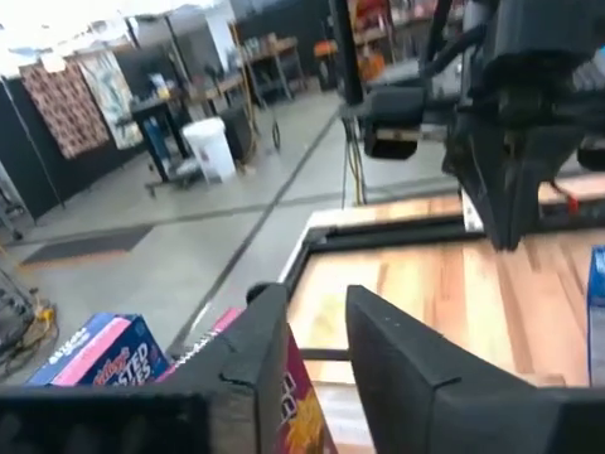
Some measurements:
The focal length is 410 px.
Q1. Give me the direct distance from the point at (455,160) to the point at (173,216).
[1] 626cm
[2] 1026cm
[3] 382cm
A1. 3

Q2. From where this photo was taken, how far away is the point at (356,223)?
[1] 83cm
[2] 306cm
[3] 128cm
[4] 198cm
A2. 1

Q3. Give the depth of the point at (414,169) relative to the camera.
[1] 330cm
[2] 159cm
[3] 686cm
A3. 1

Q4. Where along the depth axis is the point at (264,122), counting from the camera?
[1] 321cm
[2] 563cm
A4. 2

